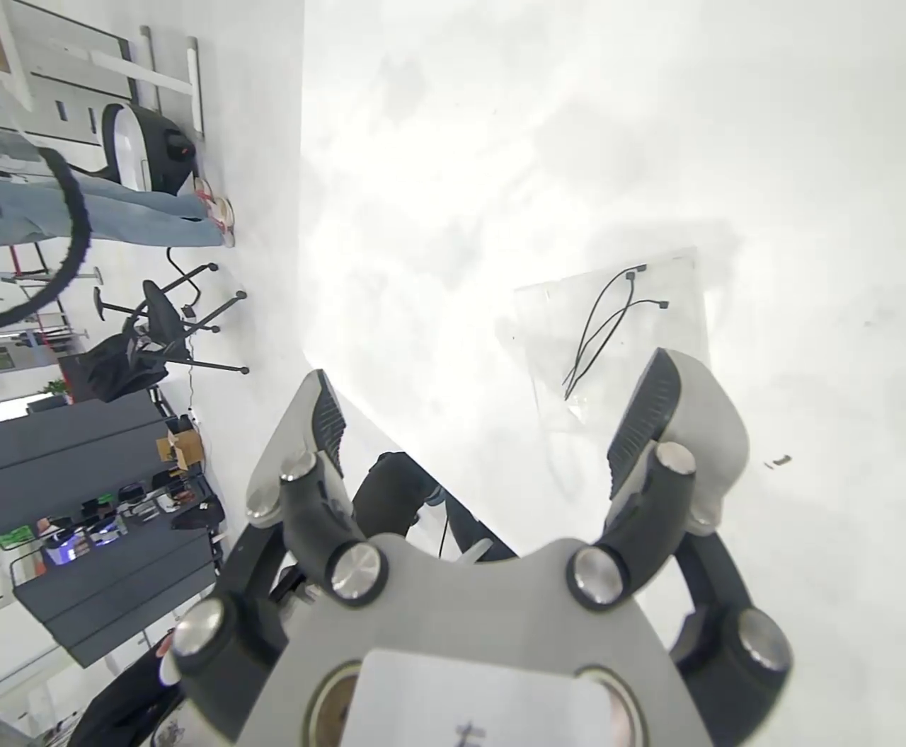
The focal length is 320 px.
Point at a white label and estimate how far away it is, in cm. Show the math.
Position in the image: (410, 699)
Opposite edges: (354, 698), (609, 698)
Span in pixels = 609 − 354 = 255 px
Physical span ≈ 3.8 cm
Depth = focal length × physical span / span in pixels = 320 × 3.8 / 255 = 4.8 cm
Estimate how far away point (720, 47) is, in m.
0.147
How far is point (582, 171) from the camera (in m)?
0.190
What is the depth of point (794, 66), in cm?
13.6
